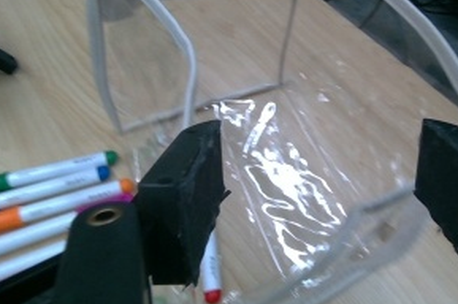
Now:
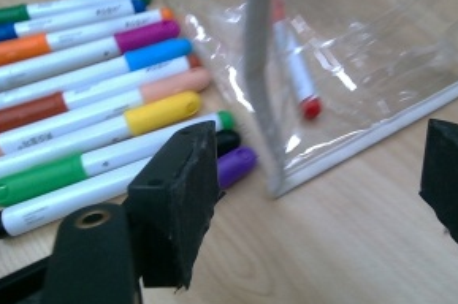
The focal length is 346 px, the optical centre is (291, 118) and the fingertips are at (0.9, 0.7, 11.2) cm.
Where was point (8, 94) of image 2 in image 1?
out of view
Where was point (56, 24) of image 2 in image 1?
[30, 195]
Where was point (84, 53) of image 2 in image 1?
[50, 226]
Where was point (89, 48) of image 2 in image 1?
[55, 221]
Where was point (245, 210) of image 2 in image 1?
out of view
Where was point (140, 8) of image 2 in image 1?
[104, 176]
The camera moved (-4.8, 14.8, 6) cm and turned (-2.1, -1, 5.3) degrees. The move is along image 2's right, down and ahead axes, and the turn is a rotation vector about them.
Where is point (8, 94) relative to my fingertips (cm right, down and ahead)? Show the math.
In image 1: out of view, so can't triangulate
Depth by eye: about 21.3 cm
Right of the camera: about -17.6 cm
Down from the camera: about -1.5 cm
From the fingertips = (right, down, depth) - fingertips = (-17.6, -1.5, 21.3) - (0.9, 0.7, 11.2) = (-18.5, -2.2, 10.1) cm
If I closed now, would that point be between the fingertips? no
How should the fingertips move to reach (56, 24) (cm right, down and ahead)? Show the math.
In image 1: (30, 195)
Lens distortion: small
Corrected for the turn = (30, 195) rotated by (2.1, 1, -5.3) degrees = (49, 204)
Parallax in y = 204 - 24 = 180 px
Pixels from centre = 204 - 118 = 86 px
Depth = (focal length * move down - pixels from centre * move ahead) / parallax = (346 * 14.8 - 86 * 6) / 180 = (5120.8 - 516) / 180 = 4604.8 / 180 = 25.6 cm
Right of the camera: about -17.6 cm
Down from the camera: about -7.1 cm
From the fingertips = (right, down, depth) - fingertips = (-17.6, -7.1, 25.6) - (0.9, 0.7, 11.2) = (-18.5, -7.8, 14.4) cm
If I closed now, would that point be between the fingertips? no
